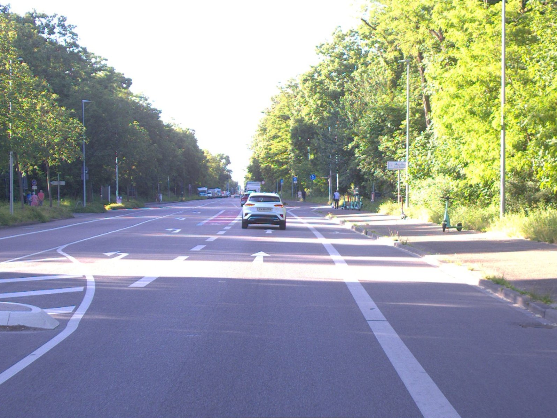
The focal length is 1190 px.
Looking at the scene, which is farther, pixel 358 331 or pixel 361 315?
pixel 361 315

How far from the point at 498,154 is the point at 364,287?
2521 cm

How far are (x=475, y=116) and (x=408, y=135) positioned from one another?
106ft

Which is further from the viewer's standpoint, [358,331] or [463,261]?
[463,261]

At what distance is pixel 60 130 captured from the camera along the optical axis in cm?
6646

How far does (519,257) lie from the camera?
81.5 feet

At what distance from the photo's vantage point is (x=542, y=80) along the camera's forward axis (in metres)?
42.0

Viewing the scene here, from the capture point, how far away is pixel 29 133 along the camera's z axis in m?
59.6

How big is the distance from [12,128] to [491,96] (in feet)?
75.3

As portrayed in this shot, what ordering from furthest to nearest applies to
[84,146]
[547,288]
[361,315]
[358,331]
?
[84,146] > [547,288] > [361,315] > [358,331]

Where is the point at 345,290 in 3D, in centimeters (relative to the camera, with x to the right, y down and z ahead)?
(104, 126, 1856)

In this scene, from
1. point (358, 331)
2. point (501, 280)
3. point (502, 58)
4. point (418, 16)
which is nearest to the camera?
point (358, 331)

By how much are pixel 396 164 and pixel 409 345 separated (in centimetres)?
6012

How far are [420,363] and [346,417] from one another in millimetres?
2777

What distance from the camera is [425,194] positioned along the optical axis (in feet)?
209

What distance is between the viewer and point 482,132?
1865 inches

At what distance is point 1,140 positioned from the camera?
6543 centimetres

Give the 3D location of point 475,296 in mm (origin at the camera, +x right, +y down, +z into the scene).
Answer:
(2948, 1302, 17859)

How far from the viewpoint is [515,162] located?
39.5m

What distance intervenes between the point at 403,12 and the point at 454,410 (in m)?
54.2

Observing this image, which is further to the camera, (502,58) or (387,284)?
(502,58)

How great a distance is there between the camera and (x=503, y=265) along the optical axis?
23.0 metres

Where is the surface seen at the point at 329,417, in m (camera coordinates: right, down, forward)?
(0.35, 1.42, 8.21)
